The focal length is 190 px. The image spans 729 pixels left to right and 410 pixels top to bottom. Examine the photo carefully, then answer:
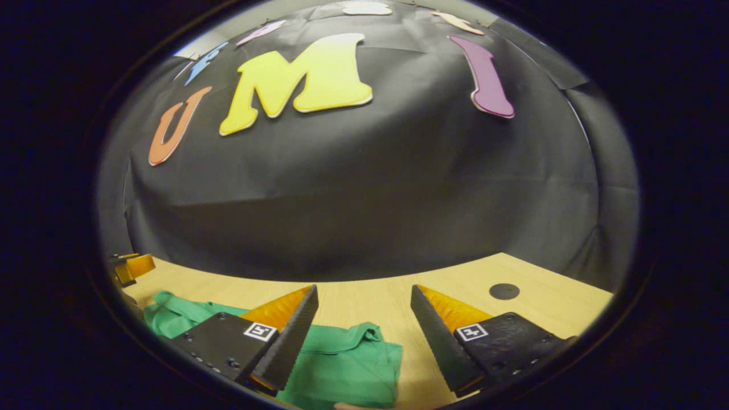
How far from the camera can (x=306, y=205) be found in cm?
31.1

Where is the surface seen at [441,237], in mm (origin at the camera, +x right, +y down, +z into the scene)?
(154, 62, 342)

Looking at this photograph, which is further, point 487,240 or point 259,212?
point 487,240

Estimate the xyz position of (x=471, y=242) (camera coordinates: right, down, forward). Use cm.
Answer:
(23.5, 8.1, 34.9)

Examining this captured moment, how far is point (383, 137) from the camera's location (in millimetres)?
292

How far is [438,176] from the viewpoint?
0.31 metres

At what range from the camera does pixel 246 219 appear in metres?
0.31

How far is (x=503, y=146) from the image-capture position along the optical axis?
0.975 ft

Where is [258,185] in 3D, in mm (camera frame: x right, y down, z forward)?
(-199, -51, 295)

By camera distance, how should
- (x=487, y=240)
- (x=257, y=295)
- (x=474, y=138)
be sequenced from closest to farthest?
(x=257, y=295), (x=474, y=138), (x=487, y=240)

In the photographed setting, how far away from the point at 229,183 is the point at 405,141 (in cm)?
35.3

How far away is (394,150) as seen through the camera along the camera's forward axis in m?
0.30

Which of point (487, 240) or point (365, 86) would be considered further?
point (487, 240)

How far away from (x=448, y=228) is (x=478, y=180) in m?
0.13

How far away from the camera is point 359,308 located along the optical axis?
0.24 metres

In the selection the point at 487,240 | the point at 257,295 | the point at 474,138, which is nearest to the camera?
the point at 257,295

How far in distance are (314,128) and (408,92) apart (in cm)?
19.6

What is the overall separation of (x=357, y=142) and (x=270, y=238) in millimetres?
263

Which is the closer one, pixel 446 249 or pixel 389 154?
pixel 389 154

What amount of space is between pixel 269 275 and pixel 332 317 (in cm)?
20.9

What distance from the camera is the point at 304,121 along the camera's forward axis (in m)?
0.28

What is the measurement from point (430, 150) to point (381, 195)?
0.13 m

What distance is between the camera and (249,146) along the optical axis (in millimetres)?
285
